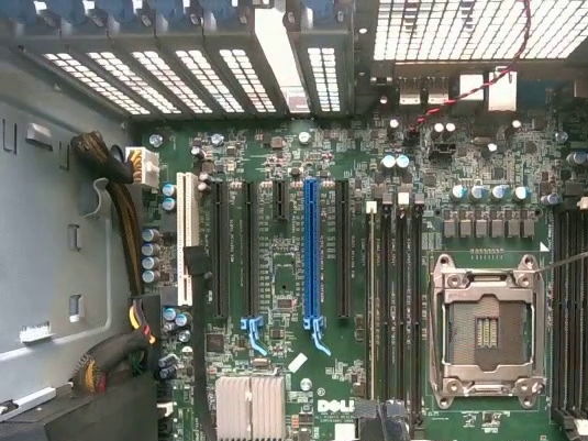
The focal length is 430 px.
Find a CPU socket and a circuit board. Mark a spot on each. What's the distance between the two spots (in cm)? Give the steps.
CPU socket: at (487, 312), depth ≈ 28.7 cm
Circuit board: at (259, 165), depth ≈ 29.1 cm
Difference across the image ≈ 18.1 cm
Depth difference = 29.1 − 28.7 = 0.4 cm
Straight-line distance = √(difference across the image² + depth difference²) = √(18.1² + 0.4²) = 18.1 cm
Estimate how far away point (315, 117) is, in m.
0.289
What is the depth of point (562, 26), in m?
0.216
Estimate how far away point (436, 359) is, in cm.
28.5
